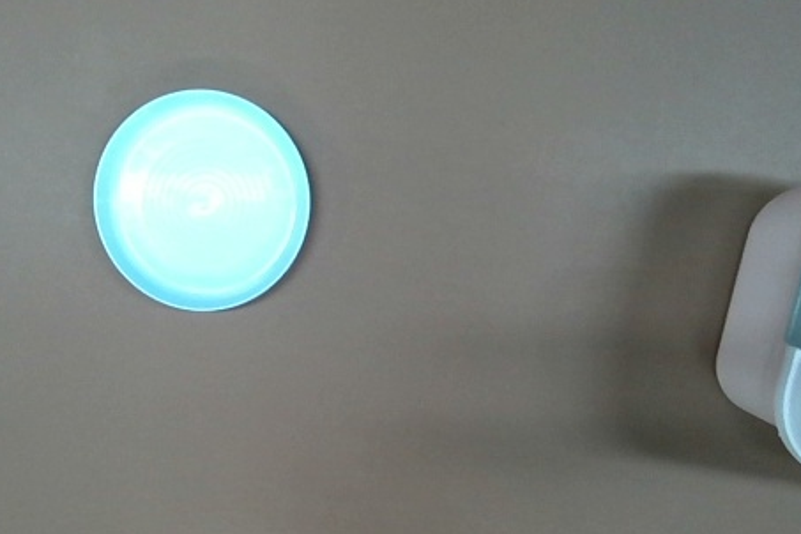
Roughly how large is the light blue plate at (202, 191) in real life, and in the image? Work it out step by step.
Real size ≈ 18.4 cm
Edges: (202, 91), (202, 310)
Apparent size = 310 − 91 = 219 px
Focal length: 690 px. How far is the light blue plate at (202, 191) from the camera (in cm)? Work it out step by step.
Distance = focal length × real size ÷ apparent size = 690 × 18.4 ÷ 219 = 58.0 cm
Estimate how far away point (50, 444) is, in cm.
63.7
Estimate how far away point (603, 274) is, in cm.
60.0
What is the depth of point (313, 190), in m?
0.59
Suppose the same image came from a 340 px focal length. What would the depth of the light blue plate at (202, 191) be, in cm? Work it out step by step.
Distance = focal length × real size ÷ apparent size = 340 × 18.4 ÷ 219 = 28.6 cm
